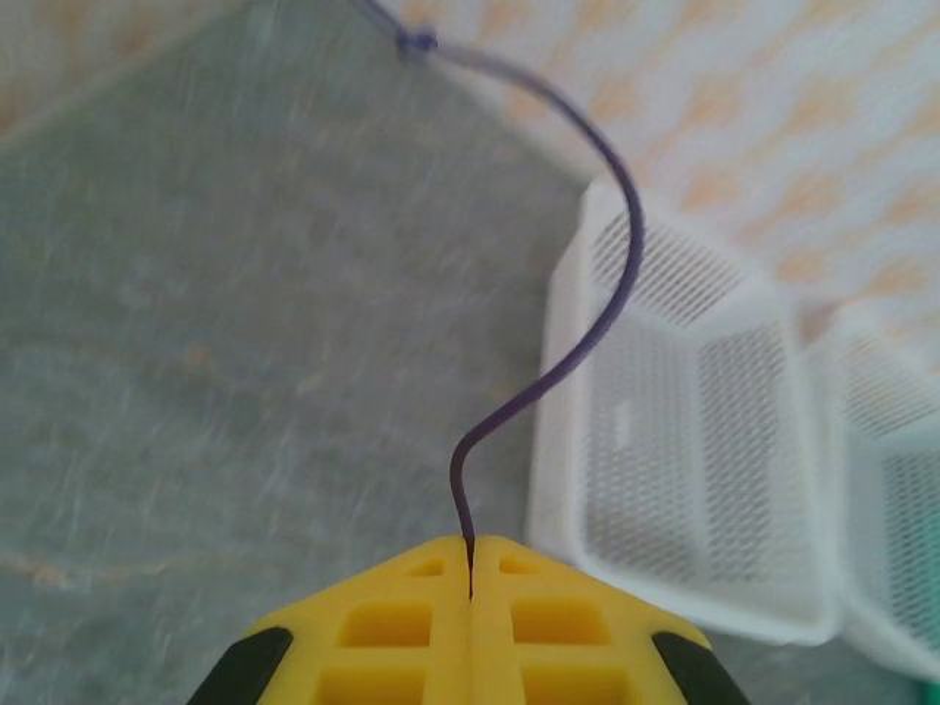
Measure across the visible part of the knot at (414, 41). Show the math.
Real span ~ 4.1 cm
Endpoints: (397, 45), (435, 37)
Apparent span = sqrt((435 - 397)**2 + (45 - 37)**2) = 39 px
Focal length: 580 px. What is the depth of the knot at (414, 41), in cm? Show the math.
Distance from the camera = focal length * real span / apparent span = 580 * 4.1 / 39 = 61.0 cm
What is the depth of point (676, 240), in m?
0.55
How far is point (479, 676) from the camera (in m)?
0.06
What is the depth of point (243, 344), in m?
0.41
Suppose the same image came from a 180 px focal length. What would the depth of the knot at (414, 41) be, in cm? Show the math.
Distance from the camera = focal length * real span / apparent span = 180 * 4.1 / 39 = 18.9 cm
